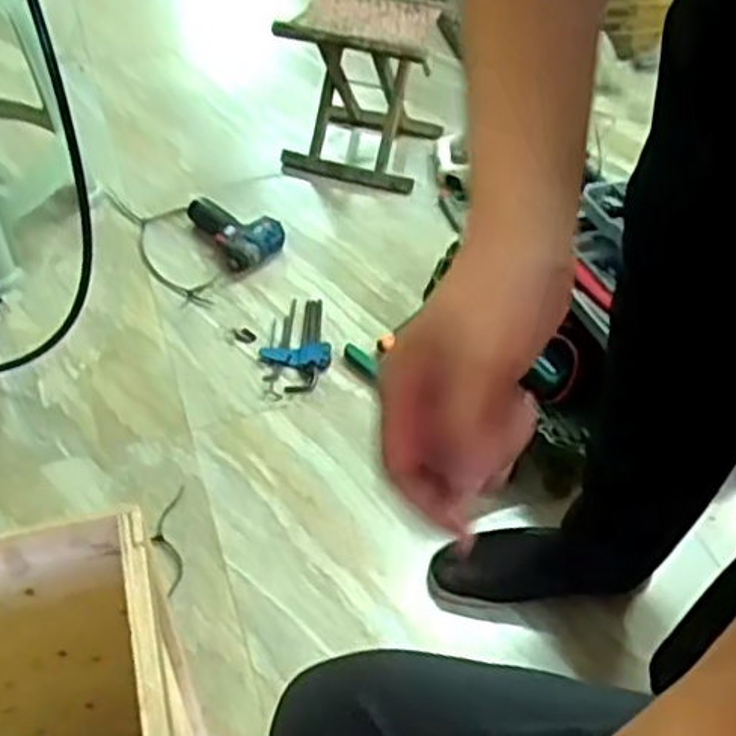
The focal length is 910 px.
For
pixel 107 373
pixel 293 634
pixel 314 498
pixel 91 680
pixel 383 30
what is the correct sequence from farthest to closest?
pixel 383 30 → pixel 107 373 → pixel 314 498 → pixel 293 634 → pixel 91 680

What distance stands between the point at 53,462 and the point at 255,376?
1.069 feet

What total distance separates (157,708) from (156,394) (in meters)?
0.918

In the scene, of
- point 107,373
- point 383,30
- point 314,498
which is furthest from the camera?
point 383,30

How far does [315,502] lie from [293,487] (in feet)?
0.134

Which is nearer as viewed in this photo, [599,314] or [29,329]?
[599,314]

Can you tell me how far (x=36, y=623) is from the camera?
697 millimetres

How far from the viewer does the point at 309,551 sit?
118.8 cm

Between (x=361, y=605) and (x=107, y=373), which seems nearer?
(x=361, y=605)

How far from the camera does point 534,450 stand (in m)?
1.174

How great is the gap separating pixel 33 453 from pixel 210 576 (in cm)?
36.8

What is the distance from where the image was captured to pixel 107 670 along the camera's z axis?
775mm

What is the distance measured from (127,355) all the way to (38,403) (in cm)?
15.9

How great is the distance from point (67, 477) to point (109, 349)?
11.07 inches

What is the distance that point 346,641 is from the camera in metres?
1.091

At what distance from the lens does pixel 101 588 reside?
2.258 ft

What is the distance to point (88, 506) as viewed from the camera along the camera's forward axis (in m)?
1.262

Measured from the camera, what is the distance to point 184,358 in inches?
58.09

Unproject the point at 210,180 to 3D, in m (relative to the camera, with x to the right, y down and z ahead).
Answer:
(-0.325, -0.386, 1.894)

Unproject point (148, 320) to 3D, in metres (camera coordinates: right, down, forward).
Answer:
(-0.371, -0.080, 1.546)

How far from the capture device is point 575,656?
1.072 meters

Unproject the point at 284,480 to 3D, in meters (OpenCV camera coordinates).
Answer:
(-0.118, 0.159, 1.274)

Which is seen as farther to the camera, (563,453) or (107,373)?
(107,373)
